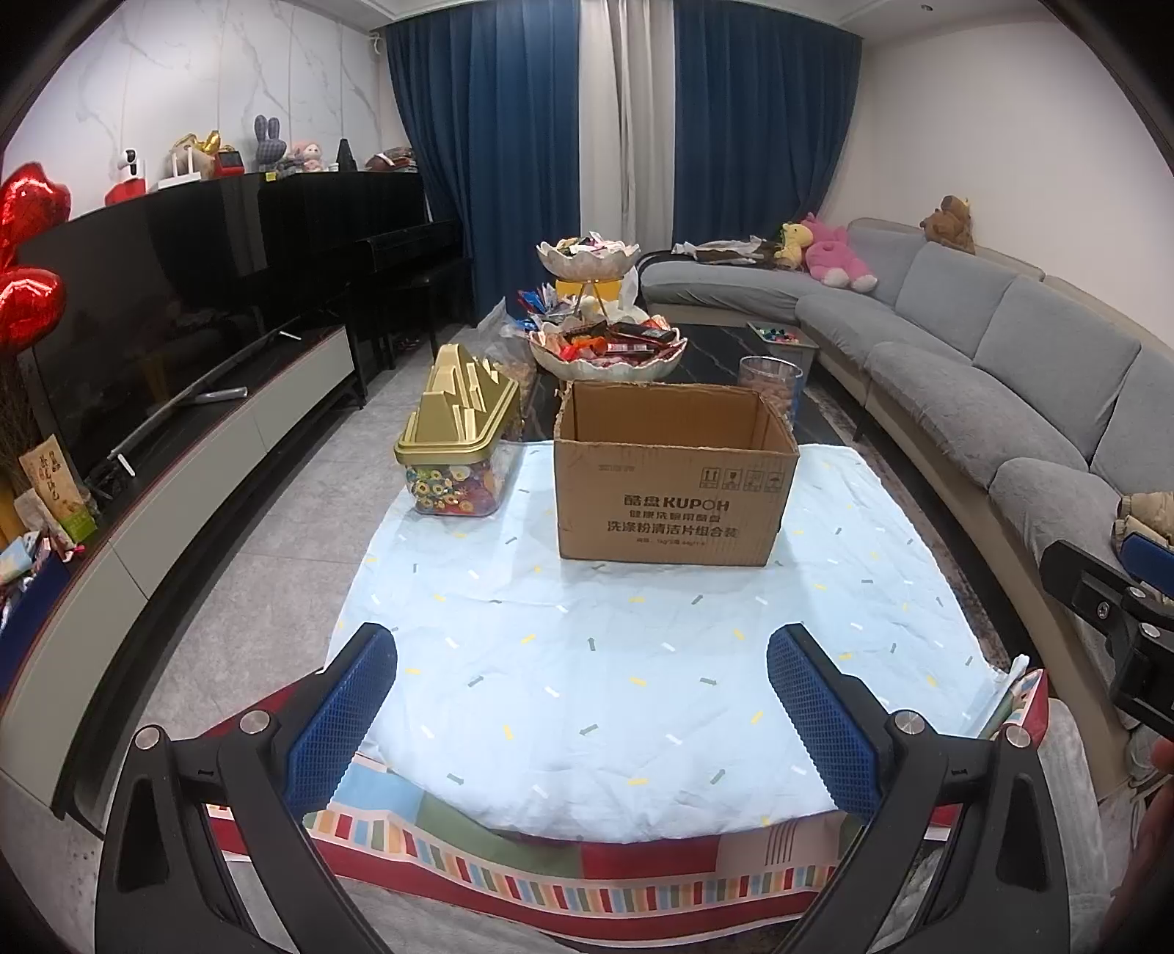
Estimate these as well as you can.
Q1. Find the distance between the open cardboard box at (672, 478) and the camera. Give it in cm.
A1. 41 centimetres.

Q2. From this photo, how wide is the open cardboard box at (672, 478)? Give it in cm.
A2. Just about 23 centimetres.

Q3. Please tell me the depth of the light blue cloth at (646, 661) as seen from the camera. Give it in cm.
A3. 39 centimetres.

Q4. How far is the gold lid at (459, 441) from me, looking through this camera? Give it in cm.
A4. I'd estimate 51 centimetres.

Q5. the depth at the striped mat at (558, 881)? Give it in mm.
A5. It's about 282 millimetres away.

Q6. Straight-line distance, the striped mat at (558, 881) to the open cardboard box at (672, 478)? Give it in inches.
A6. Approximately 15 inches.

